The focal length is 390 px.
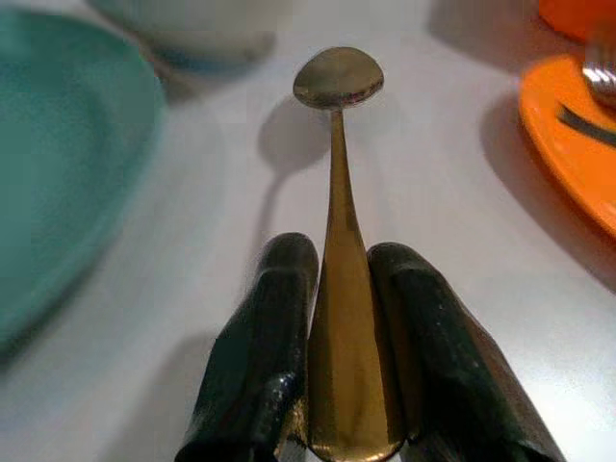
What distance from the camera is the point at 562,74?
0.212m

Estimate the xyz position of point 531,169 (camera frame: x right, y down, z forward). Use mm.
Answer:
(105, -28, 184)

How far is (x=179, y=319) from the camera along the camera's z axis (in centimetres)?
13.2

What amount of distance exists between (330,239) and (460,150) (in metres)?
0.120

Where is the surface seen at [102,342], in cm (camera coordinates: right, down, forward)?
(-6.7, 3.7, 12.7)

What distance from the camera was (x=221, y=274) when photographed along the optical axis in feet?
0.471

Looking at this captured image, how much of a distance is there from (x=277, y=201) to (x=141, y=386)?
3.33 inches

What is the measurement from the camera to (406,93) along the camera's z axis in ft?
0.719

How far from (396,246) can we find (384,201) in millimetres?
80

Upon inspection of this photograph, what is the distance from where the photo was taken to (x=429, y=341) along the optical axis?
0.061 m

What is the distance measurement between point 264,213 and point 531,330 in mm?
107

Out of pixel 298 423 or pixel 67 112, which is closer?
pixel 298 423

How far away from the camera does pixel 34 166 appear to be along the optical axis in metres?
0.165

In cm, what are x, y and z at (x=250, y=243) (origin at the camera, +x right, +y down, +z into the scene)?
(-2.2, 0.6, 15.2)

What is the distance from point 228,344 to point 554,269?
13.8 centimetres

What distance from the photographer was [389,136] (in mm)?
195

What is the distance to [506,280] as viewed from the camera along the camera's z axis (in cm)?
14.6

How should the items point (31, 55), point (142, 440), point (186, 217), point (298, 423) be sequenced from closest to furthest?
point (298, 423), point (142, 440), point (186, 217), point (31, 55)

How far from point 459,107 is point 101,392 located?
0.208 metres

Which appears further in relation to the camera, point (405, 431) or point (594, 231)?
point (594, 231)

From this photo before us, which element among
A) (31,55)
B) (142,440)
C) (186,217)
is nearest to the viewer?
(142,440)

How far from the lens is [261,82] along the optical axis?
8.58 inches
